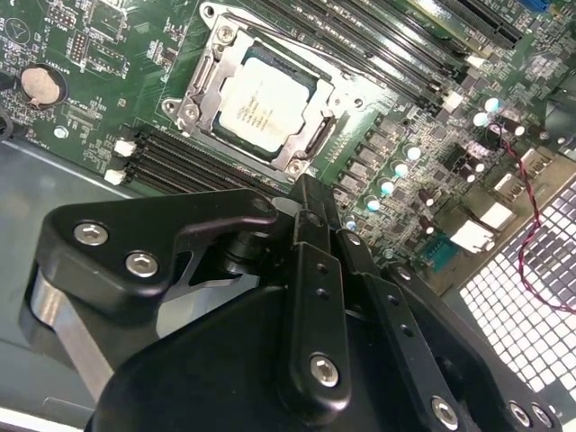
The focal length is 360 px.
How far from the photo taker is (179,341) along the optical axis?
0.211 feet

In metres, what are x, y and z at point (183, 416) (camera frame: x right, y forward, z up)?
(-0.016, 0.053, -0.030)

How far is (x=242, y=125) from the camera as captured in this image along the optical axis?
8.20 inches

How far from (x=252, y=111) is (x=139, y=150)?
0.235 feet

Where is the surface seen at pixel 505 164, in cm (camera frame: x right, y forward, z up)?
(13.8, 22.3, 3.2)

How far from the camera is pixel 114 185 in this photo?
0.23 meters

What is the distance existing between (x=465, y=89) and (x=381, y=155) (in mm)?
59

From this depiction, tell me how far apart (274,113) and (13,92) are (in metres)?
0.15

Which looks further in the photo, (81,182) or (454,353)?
(81,182)

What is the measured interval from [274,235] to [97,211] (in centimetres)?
5.1

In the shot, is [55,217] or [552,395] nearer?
[55,217]

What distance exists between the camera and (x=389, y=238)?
25.8 cm

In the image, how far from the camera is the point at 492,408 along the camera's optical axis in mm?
78

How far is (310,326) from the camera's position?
71 mm

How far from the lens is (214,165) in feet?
0.74

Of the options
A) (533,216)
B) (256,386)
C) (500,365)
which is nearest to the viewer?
(256,386)

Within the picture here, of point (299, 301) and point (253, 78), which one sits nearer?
point (299, 301)

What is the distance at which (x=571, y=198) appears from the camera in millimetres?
192

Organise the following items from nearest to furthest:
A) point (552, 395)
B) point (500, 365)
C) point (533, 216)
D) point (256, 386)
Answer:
point (256, 386)
point (500, 365)
point (552, 395)
point (533, 216)

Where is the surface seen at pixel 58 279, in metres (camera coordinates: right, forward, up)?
(-0.044, 0.067, -0.012)

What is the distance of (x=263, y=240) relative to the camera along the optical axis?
0.11 m

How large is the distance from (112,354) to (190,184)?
0.587ft

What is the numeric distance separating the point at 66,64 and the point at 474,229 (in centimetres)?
25.9
